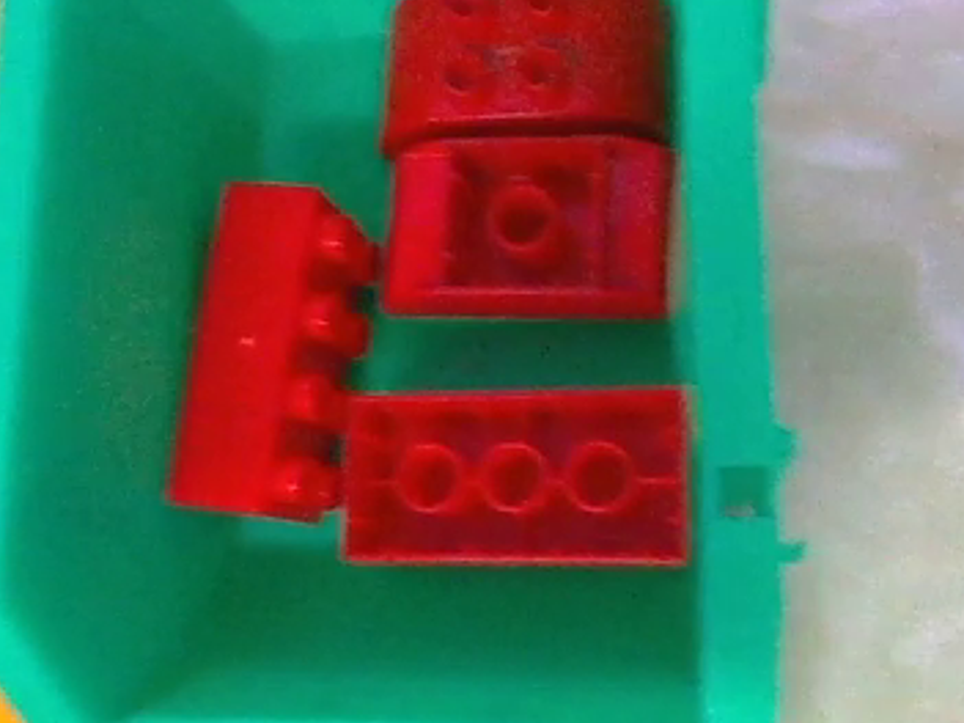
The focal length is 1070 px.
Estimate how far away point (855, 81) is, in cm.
22.4
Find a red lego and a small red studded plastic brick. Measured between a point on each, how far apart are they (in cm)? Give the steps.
Red lego: pixel (281, 339), depth ≈ 20.2 cm
Small red studded plastic brick: pixel (561, 50), depth ≈ 21.5 cm
Gap in the image plane ≈ 7.9 cm
Depth gap = 21.5 − 20.2 = 1.3 cm
Straight-line distance = √(gap in the image plane² + depth gap²) = √(7.9² + 1.3²) = 8.0 cm
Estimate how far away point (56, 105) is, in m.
0.171
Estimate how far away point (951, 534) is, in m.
0.205
